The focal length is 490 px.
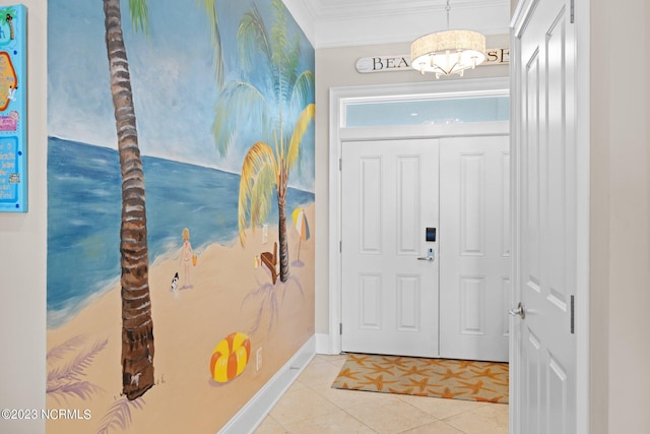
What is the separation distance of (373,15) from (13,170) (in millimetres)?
3415

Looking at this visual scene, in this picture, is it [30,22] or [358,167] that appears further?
[358,167]

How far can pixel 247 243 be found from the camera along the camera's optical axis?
2.72 meters

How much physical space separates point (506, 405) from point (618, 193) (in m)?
2.49

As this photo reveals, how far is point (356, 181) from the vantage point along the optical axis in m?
4.23

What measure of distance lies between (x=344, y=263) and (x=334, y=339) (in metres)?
0.66

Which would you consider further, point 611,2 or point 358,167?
point 358,167

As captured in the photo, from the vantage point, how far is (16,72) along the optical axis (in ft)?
4.33

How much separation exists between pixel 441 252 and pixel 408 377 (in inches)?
41.8

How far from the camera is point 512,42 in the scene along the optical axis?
87.3 inches

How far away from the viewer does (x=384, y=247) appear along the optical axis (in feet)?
13.8

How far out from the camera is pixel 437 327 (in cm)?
411

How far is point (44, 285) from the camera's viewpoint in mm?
1347

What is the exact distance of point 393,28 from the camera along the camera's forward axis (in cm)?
408

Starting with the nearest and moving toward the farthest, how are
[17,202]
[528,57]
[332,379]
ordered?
[17,202] < [528,57] < [332,379]

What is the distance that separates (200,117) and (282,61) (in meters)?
1.36

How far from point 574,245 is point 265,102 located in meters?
2.14

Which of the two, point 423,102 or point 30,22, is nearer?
point 30,22

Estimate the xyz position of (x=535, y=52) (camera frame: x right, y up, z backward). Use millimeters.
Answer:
(797, 623, -1849)

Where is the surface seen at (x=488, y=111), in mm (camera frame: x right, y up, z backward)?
(1332, 863, -3992)

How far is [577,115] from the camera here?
1252 millimetres

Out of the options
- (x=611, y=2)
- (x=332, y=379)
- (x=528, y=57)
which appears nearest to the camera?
(x=611, y=2)

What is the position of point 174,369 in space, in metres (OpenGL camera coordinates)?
(-0.62, -0.63, -2.01)
